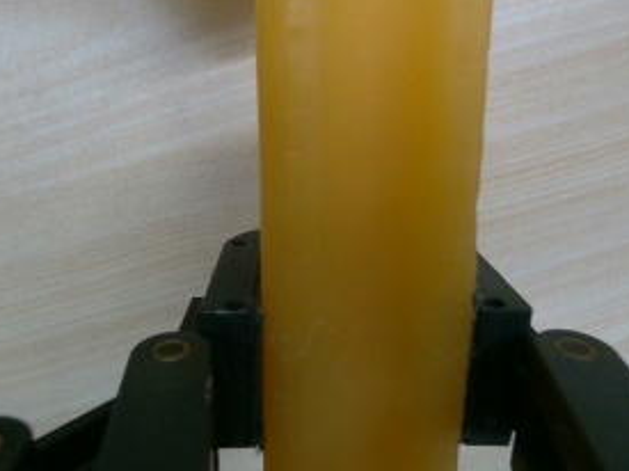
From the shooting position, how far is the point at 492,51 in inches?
7.49

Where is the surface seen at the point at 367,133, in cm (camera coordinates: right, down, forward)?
(0.7, -1.3, 6.5)

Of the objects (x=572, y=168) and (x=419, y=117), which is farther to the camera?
(x=572, y=168)

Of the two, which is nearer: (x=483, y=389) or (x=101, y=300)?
(x=483, y=389)

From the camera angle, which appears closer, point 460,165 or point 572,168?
point 460,165

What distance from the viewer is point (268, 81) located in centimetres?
6.8

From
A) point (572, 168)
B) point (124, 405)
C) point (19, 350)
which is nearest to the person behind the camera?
point (124, 405)

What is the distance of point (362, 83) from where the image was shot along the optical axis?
0.208ft

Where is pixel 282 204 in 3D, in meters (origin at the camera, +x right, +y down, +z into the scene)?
(-0.005, -0.004, 0.070)

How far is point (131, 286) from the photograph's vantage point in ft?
0.587

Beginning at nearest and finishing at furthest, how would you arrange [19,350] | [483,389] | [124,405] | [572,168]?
1. [124,405]
2. [483,389]
3. [19,350]
4. [572,168]

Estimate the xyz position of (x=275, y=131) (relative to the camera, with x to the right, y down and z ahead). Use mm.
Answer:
(-5, -14, 69)

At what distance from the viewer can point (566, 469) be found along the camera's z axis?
0.201 feet

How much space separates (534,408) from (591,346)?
1.2cm

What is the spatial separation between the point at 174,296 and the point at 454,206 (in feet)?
0.442

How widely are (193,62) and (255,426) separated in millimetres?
135

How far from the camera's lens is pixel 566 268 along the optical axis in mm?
205

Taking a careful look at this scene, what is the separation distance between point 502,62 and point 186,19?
11.9 cm

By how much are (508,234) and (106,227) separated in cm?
15.4

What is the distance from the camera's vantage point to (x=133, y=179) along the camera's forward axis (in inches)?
6.88

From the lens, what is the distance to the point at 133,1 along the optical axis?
0.168 metres

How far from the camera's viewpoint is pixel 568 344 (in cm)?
7.4

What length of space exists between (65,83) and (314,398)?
0.149 metres
